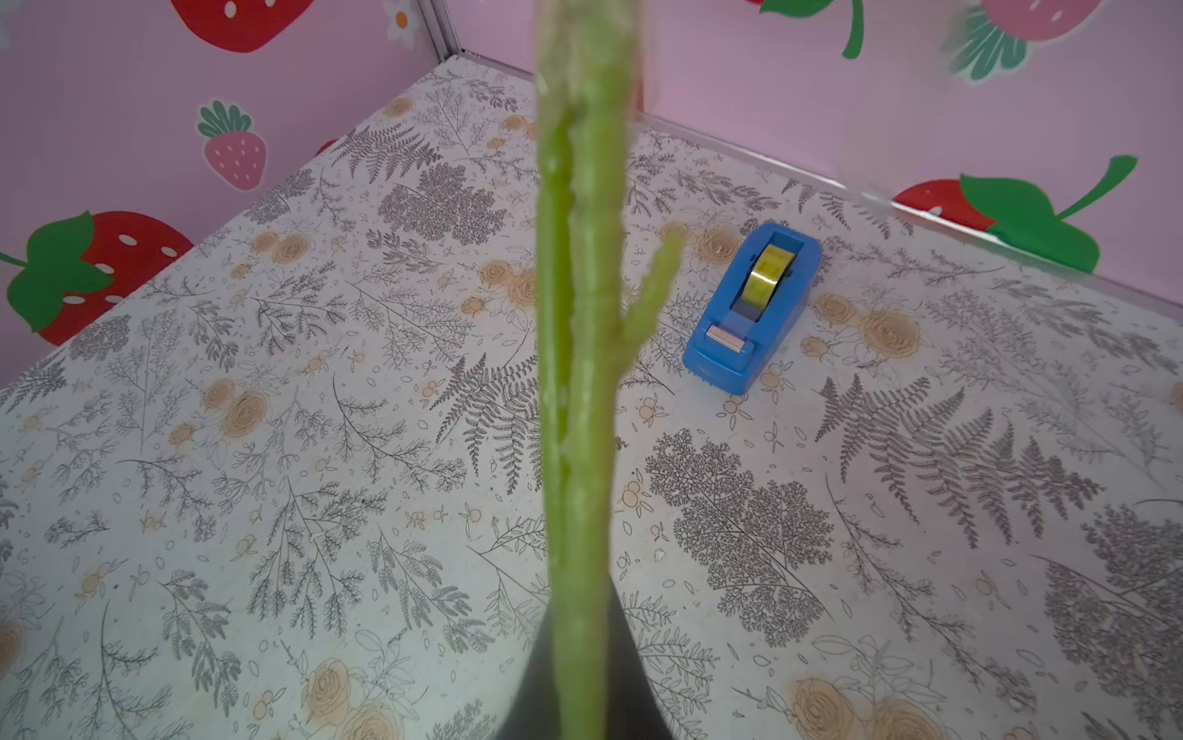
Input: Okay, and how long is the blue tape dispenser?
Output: 0.125m
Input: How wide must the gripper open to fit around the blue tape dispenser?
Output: 0.057m
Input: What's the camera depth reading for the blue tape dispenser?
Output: 0.300m
